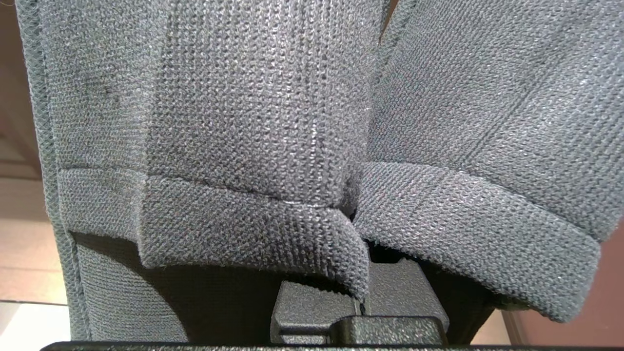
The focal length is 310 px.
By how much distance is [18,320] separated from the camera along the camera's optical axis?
42.3 centimetres

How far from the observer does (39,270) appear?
70.7cm

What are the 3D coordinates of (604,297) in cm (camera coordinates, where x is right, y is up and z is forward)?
(48.2, -20.2, 51.9)

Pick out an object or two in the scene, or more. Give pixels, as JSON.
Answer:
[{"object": "slippers", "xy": [253, 122]}]

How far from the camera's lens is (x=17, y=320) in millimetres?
423

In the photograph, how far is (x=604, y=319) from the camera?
51.6cm

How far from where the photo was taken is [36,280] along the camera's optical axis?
27.25 inches

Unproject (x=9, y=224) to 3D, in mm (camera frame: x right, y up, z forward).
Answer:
(-757, -119, 773)

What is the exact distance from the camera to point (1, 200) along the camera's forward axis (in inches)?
32.00

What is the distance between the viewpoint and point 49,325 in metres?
0.42

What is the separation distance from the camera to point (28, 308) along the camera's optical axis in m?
0.43
